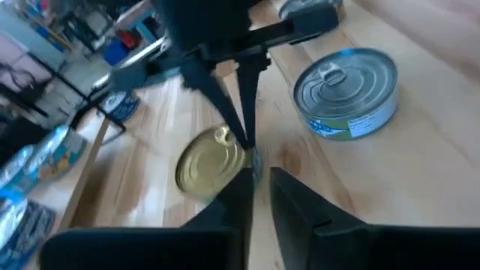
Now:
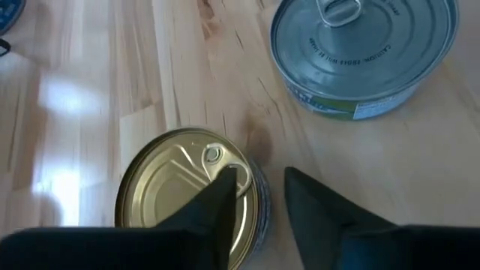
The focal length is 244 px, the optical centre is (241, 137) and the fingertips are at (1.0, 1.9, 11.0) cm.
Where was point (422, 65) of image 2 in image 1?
[383, 94]
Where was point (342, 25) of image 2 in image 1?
[335, 84]
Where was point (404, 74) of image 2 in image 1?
[373, 100]
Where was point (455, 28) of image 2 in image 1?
[397, 72]
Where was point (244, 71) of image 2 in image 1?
[281, 123]
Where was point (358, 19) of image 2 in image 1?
[344, 79]
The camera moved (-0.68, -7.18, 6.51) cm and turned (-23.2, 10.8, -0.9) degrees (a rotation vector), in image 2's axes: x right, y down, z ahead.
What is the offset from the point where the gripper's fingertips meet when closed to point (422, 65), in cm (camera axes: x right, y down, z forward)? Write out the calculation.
Same point in image 1: (383, 94)
Lens distortion: small
Without the rotation = (383, 94) rotated by (23.2, -10.8, 0.9) degrees = (345, -10)
Shift in x = 345 − 422 = -77 px
Pixels from centre = 345 − 241 = 104 px
Depth = (focal length × move right − pixels from centre × move ahead) ÷ shift = (244 × (-0.68) − 104 × 6.51) ÷ (-77) = (-165.92 − 677.04) ÷ (-77) = -842.96 ÷ (-77) = 10.9 cm
Right of the camera = (x − centre x) × depth ÷ focal length = (422 − 241) × 10.9 ÷ 244 = 8.1 cm
Down from the camera = (y − centre y) × depth ÷ focal length = (65 − 137) × 10.9 ÷ 244 = -3.2 cm
Offset = (right, down, depth) − fingertips = (8.1, -3.2, 10.9) − (1.0, 1.9, 11.0) = (7.1, -5.1, -0.1) cm
Would closing now pinch that exact spot? no
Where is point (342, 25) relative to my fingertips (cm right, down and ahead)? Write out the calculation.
Same point in image 1: (335, 84)
Lens distortion: small
Without the rotation = (335, 84) rotated by (23.2, -10.8, 0.9) degrees = (299, -28)
Shift in y = -28 − 25 = -53 px
Pixels from centre = -28 − 137 = -165 px
Depth = (focal length × move down − pixels from centre × move ahead) ÷ shift = (244 × (-7.18) − (-165) × 6.51) ÷ (-53) = (-1751.92 − (-1074.15)) ÷ (-53) = -677.77 ÷ (-53) = 12.8 cm
Right of the camera = (x − centre x) × depth ÷ focal length = (342 − 241) × 12.8 ÷ 244 = 5.3 cm
Down from the camera = (y − centre y) × depth ÷ focal length = (25 − 137) × 12.8 ÷ 244 = -5.9 cm
Offset = (right, down, depth) − fingertips = (5.3, -5.9, 12.8) − (1.0, 1.9, 11.0) = (4.3, -7.8, 1.8) cm
Would closing now pinch that exact spot? no
